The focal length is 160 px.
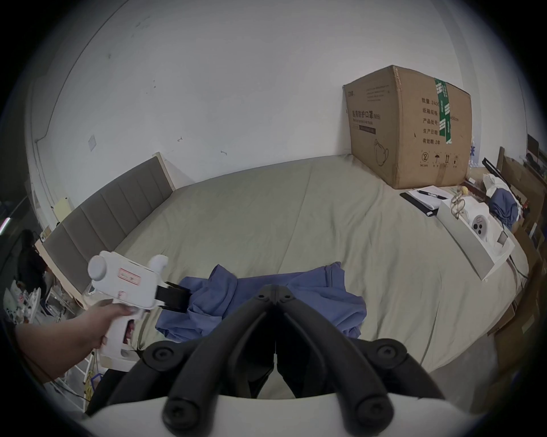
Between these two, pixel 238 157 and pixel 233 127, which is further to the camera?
pixel 238 157

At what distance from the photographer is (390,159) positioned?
0.530 meters

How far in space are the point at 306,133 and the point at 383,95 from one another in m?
0.625

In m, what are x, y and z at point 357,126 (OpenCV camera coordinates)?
(0.509, -0.562, 0.793)

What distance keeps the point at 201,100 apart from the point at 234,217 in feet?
3.145

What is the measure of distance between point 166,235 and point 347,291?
2.352 ft

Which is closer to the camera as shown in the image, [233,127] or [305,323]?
[305,323]

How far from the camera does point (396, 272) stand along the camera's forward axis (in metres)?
0.277

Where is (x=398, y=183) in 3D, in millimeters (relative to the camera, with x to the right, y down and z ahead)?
(517, -144, 529)

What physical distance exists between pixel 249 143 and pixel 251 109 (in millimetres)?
247

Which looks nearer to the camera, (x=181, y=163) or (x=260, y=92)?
(x=260, y=92)

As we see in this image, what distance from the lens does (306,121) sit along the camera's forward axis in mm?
951

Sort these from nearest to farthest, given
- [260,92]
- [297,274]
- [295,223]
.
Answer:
1. [297,274]
2. [295,223]
3. [260,92]

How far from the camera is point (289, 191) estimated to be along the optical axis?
688 millimetres

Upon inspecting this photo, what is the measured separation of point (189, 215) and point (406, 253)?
0.854 metres

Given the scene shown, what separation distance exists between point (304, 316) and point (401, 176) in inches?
27.78

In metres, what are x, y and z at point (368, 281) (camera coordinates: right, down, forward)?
(0.199, 0.131, 0.284)

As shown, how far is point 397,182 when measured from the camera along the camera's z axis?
1.729 feet

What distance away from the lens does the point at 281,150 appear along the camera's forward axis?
108.5 cm

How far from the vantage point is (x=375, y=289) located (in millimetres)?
265

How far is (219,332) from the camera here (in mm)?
57

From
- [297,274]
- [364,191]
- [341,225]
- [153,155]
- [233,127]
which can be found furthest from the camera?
[153,155]

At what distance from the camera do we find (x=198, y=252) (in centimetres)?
47.8
